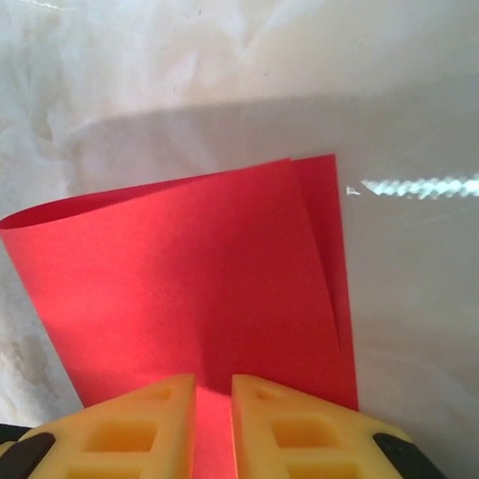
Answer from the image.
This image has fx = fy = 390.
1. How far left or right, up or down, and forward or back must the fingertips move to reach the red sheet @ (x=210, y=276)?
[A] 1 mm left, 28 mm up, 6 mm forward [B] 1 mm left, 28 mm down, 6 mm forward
A
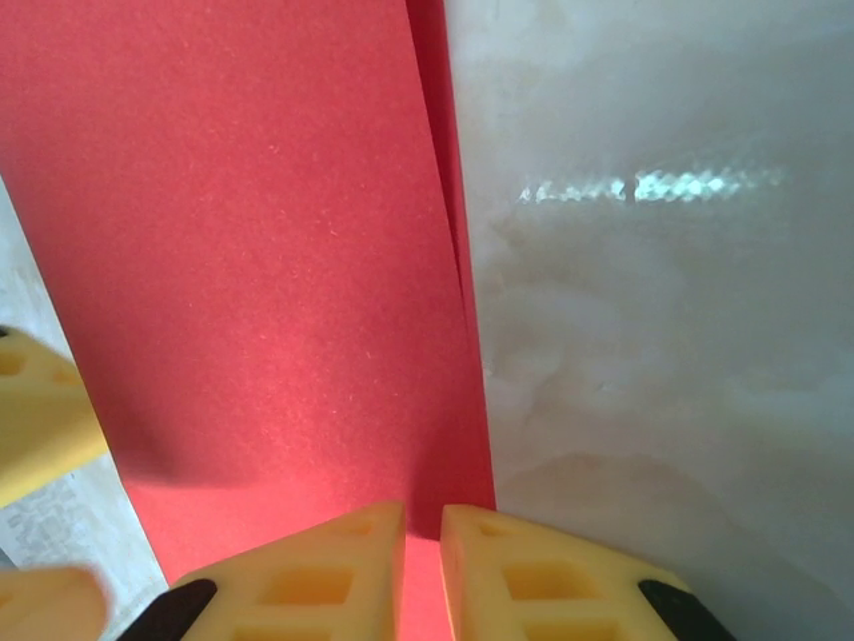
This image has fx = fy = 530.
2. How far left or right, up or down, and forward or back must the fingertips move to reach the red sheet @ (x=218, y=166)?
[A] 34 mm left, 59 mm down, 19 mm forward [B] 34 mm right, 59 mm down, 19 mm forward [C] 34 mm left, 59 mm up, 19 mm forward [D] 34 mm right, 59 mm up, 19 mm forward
C
